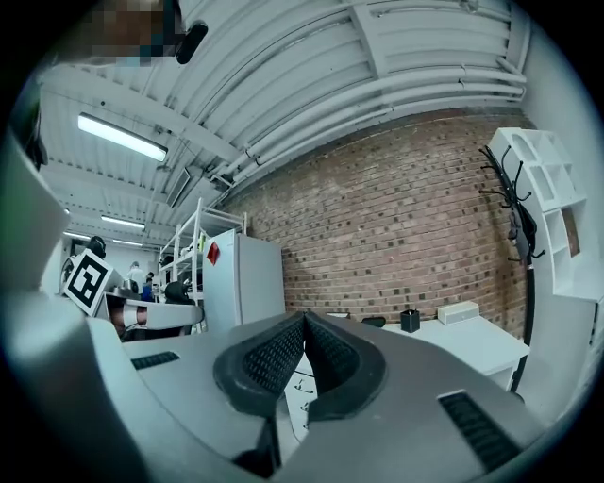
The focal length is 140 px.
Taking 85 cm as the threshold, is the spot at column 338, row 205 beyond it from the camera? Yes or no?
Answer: yes
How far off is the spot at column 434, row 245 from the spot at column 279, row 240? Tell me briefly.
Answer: Just about 136.8 cm.
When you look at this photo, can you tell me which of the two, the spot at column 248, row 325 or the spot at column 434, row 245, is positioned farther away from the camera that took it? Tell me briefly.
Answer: the spot at column 434, row 245
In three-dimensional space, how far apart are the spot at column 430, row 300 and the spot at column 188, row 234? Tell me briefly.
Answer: Roughly 273.9 cm.
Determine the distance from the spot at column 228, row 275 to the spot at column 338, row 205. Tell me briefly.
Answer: Somewhere around 103.8 cm.
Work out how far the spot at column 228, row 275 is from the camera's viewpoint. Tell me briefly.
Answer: Close to 88.4 cm.
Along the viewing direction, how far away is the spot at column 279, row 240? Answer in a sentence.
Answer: It's about 148.8 cm away.
